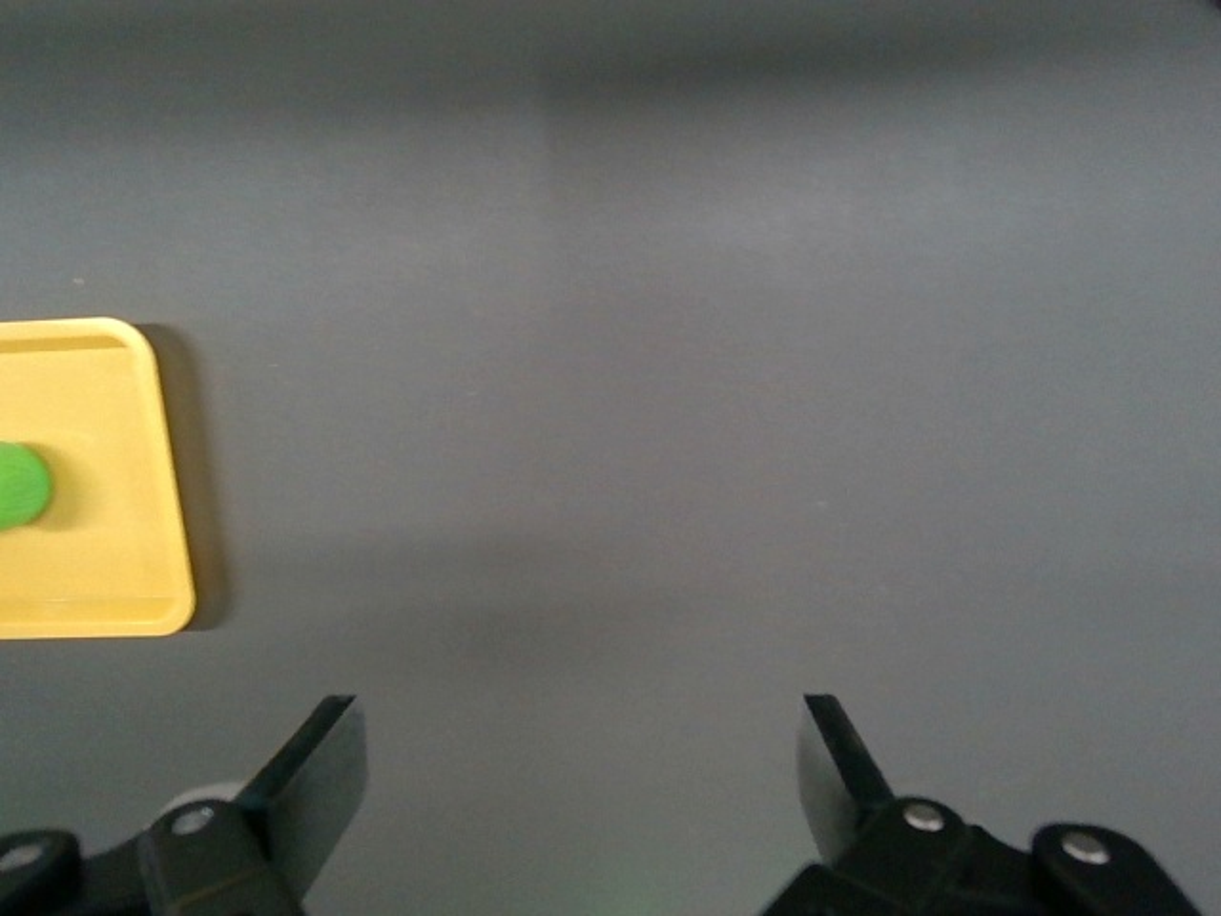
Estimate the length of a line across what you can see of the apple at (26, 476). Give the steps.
Actual size ≈ 6.4 cm
Opposite edges: (26, 447), (26, 523)
Size in the image = 523 - 447 = 76 px
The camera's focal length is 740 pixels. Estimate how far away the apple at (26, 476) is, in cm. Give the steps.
Depth = focal length × actual size / size in the image = 740 × 6.4 / 76 = 62.3 cm
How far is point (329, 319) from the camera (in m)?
0.585
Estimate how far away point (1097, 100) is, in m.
0.517
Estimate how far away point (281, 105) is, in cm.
55.7
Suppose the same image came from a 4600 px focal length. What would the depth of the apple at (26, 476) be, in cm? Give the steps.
Depth = focal length × actual size / size in the image = 4600 × 6.4 / 76 = 387.4 cm
